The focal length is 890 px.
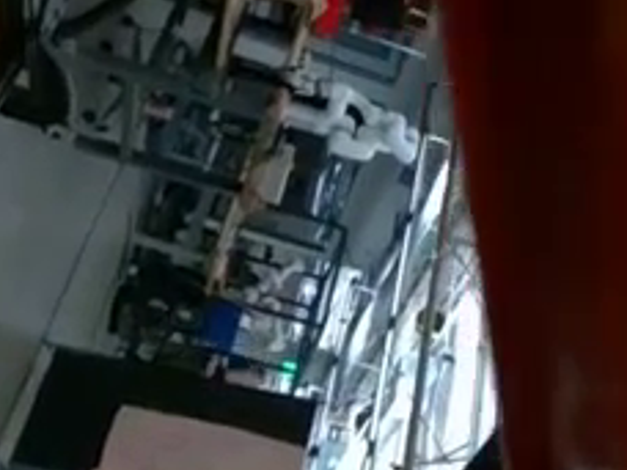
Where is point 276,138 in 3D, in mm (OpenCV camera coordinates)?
(-126, -372, 3578)

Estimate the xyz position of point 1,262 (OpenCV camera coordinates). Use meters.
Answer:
(-1.148, 0.109, 3.614)

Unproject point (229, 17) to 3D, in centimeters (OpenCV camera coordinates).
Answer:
(-28.9, -80.0, 344.0)

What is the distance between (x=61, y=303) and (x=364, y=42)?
6.328 ft

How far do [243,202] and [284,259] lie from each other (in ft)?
2.263

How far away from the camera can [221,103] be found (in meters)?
3.616

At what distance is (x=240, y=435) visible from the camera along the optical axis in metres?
4.445

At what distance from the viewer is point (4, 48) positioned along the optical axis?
0.648 metres

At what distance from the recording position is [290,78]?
347.5cm

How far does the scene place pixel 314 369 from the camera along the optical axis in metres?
4.479

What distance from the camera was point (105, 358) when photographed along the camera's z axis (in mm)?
4452

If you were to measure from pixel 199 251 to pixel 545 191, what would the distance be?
4388 mm

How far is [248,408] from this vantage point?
14.639 ft

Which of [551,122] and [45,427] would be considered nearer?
[551,122]

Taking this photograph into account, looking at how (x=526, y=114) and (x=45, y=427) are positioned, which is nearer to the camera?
(x=526, y=114)

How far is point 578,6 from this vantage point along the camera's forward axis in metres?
0.044

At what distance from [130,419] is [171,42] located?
177.8 cm

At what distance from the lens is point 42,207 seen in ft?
12.725

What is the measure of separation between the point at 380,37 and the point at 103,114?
1273mm
